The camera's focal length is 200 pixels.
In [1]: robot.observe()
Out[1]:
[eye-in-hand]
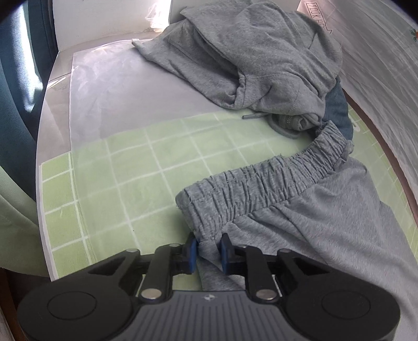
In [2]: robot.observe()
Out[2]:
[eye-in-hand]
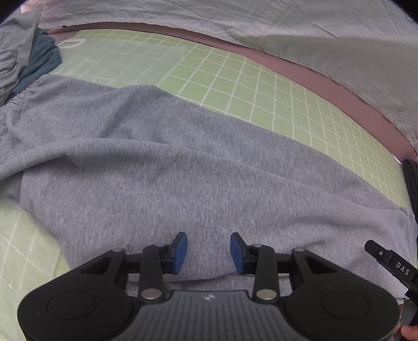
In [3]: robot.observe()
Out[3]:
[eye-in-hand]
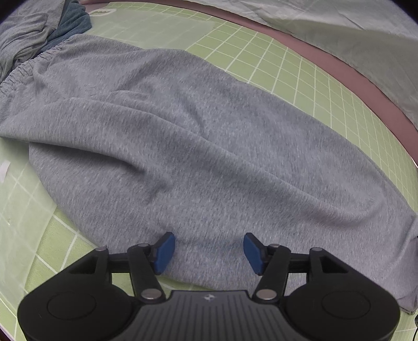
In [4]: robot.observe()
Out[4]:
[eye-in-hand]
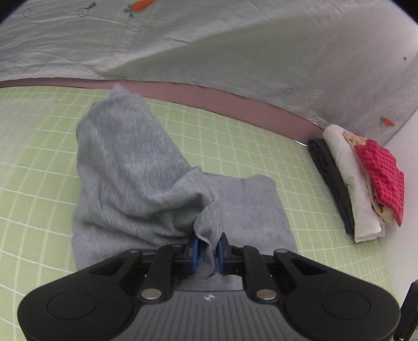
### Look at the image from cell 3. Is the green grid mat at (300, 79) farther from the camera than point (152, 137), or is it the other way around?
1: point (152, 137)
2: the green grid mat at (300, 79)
2

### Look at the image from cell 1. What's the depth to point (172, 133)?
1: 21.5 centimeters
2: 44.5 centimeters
1

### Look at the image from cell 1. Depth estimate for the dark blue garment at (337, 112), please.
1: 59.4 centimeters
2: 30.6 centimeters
2

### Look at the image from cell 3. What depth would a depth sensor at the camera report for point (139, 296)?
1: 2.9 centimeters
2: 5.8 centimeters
2

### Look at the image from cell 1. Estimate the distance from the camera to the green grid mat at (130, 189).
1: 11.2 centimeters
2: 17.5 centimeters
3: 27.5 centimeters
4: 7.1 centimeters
2

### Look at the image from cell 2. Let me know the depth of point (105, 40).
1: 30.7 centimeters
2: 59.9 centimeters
1

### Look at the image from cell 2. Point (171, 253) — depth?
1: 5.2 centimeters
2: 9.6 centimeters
2

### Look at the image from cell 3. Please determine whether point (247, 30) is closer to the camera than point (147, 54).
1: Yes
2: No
2

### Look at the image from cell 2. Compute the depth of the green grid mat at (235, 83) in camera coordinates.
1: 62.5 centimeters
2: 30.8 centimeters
2

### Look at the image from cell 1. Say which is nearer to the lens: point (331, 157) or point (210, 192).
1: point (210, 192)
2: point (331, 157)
1

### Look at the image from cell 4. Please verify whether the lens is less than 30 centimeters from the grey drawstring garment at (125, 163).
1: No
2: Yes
2

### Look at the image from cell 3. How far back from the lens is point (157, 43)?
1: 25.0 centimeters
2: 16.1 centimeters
1

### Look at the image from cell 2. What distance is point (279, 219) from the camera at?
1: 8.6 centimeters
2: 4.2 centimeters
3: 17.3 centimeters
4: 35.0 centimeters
3

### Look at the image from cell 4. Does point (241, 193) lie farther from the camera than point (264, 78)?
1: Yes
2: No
2

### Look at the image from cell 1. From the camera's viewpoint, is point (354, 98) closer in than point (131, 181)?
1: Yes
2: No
2

